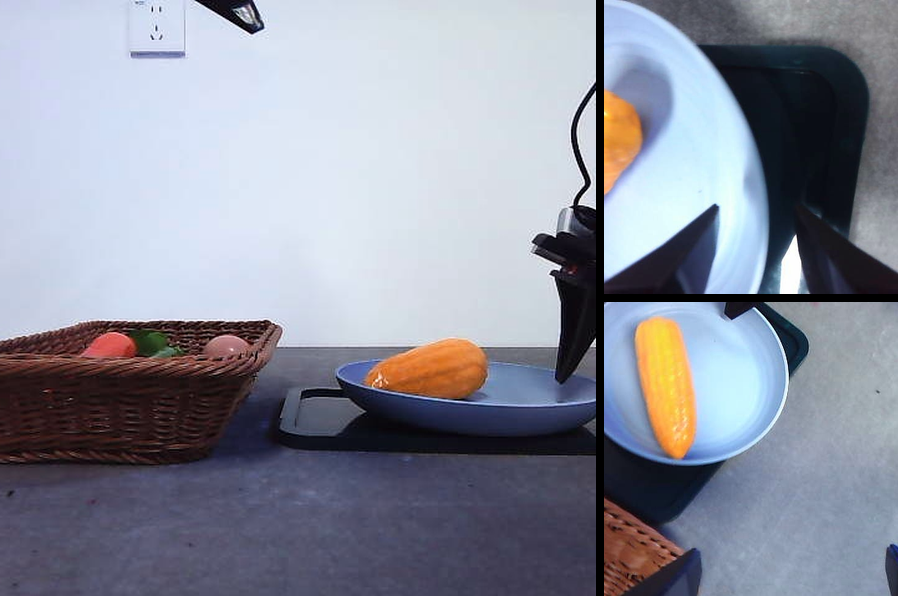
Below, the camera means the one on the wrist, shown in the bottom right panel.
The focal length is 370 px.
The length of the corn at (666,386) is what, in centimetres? Roughly 14.7 centimetres at its longest.
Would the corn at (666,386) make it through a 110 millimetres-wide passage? Yes
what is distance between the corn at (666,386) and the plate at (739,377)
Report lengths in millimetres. Just about 87 millimetres.
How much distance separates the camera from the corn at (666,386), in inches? The depth is 13.9 inches.
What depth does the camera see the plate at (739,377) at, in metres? Looks like 0.410 metres.
